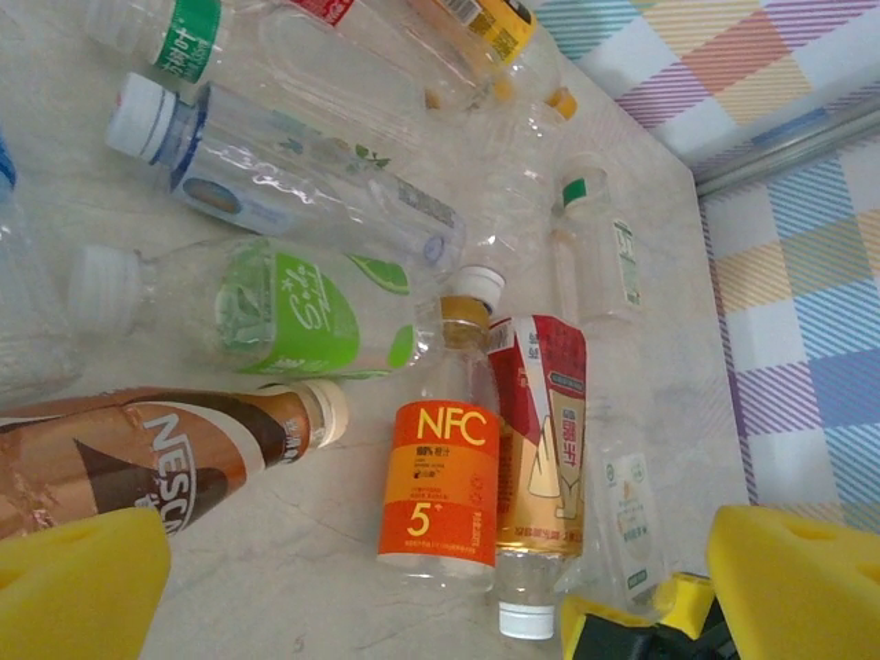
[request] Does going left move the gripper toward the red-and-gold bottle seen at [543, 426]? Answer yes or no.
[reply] No
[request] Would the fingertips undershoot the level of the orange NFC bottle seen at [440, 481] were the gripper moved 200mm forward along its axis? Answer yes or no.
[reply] No
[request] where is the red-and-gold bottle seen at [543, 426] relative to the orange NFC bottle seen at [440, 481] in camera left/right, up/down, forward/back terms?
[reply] Right: 59mm, up: 18mm and forward: 47mm
